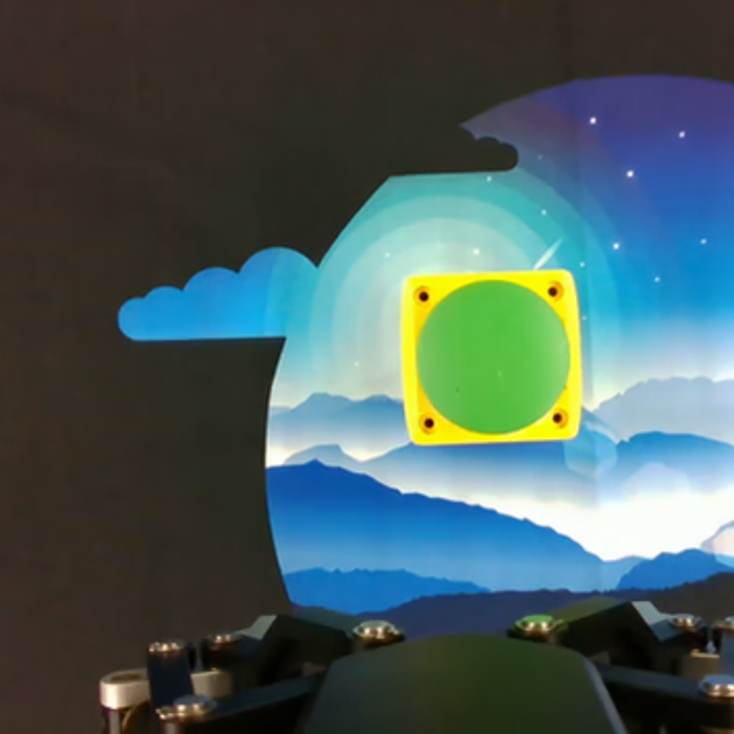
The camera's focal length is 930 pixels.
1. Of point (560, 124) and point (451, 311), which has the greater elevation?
point (451, 311)
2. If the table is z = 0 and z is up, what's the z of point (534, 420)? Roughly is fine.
0.08 m
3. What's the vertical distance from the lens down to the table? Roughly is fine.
0.44 m
